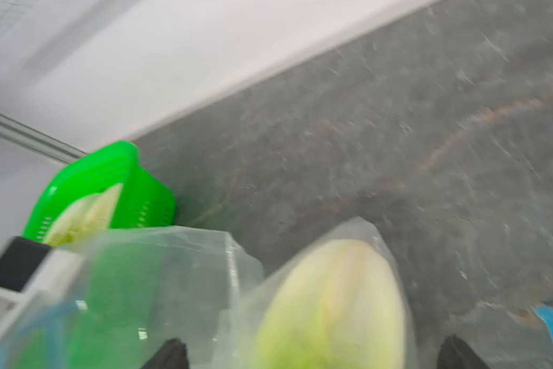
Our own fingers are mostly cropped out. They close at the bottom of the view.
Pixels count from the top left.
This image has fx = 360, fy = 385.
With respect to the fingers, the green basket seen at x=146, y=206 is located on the left.
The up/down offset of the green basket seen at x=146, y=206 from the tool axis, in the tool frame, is 0.165 metres down.
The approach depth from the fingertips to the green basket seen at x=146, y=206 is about 0.318 metres.
